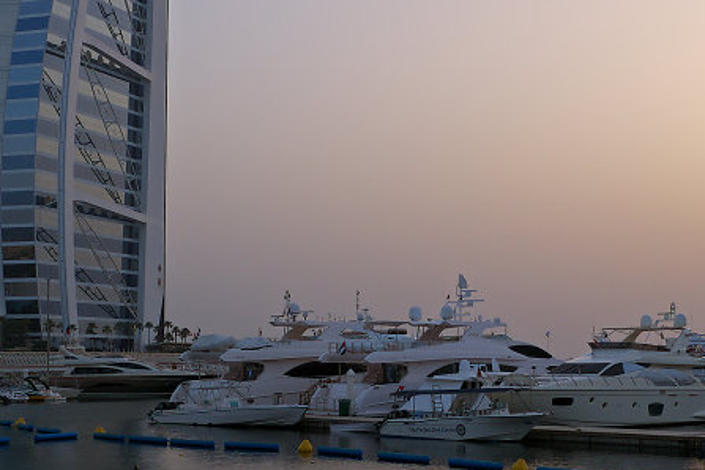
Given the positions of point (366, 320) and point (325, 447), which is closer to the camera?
point (325, 447)

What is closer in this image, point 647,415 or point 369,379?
point 647,415

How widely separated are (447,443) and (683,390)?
10.7 meters

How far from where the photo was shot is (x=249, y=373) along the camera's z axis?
65.9 meters

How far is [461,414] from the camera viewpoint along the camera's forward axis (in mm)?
48835

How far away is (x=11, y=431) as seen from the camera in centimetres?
6095

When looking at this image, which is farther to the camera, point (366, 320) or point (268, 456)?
point (366, 320)

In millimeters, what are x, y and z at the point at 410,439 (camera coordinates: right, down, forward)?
(2504, 8587, 49684)

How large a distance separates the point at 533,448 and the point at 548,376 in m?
6.01

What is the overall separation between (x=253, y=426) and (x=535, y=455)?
58.4 feet

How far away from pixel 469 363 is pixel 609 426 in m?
8.34

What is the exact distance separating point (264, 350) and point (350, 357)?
513 cm

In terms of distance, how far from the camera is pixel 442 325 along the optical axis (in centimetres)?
6750

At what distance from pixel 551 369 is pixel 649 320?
21.8 meters

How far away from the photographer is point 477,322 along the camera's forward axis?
66709mm

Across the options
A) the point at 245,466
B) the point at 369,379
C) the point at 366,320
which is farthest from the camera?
the point at 366,320

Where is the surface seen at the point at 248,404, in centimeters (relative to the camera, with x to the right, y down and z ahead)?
(-518, 857, 6038)

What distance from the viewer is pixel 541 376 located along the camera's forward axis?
172ft

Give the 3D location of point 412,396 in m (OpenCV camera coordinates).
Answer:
(2.74, 7.26, 52.95)

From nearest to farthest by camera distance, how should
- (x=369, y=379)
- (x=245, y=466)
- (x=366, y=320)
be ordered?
(x=245, y=466), (x=369, y=379), (x=366, y=320)

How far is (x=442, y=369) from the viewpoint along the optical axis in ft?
185

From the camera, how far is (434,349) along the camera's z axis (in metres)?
57.9

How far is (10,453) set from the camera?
49449 millimetres
